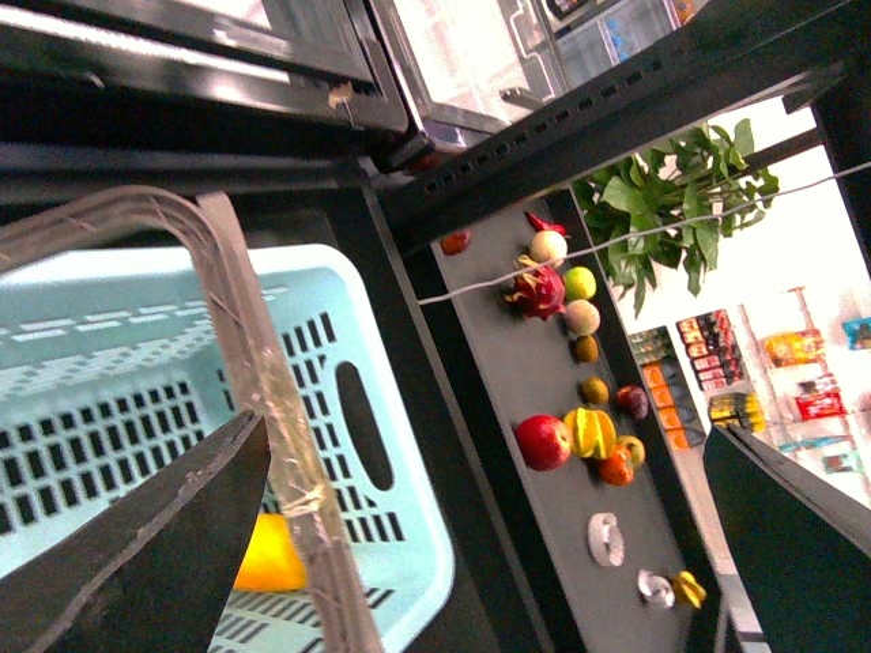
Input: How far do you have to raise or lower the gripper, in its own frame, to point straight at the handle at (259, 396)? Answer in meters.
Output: The gripper should go 0.047 m down.
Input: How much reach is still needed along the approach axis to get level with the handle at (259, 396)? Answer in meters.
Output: Around 0.074 m forward.
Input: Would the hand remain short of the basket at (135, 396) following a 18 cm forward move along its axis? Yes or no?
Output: Yes
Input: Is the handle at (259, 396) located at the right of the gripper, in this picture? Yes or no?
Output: No
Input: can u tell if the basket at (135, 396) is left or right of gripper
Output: Left, no doubt.
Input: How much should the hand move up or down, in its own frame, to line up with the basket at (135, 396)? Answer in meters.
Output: You'd move 0.208 m down.
